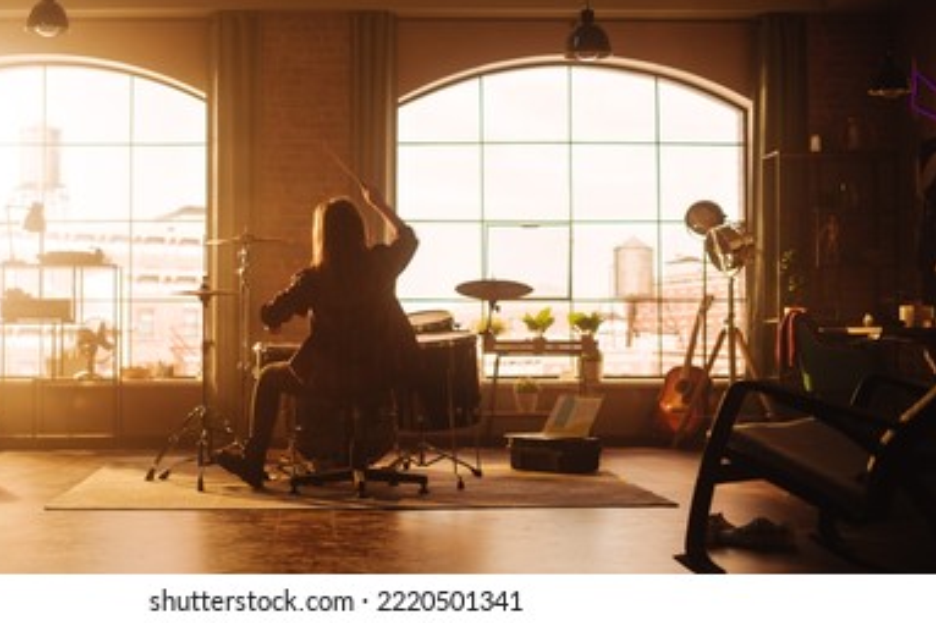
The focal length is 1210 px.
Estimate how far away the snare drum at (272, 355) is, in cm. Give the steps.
Edge pixels: (252, 367), (299, 345)
Real size ≈ 25.7 cm
Apparent size = √((299 − 252)² + (367 − 345)²) = 52 px
Depth = focal length × real size ÷ apparent size = 1210 × 25.7 ÷ 52 = 598.0 cm
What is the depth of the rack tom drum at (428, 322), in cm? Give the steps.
Edge pixels: (410, 323), (454, 319)
Real size ≈ 22.6 cm
Apparent size = √((454 − 410)² + (323 − 319)²) = 44 px
Depth = focal length × real size ÷ apparent size = 1210 × 22.6 ÷ 44 = 621.5 cm
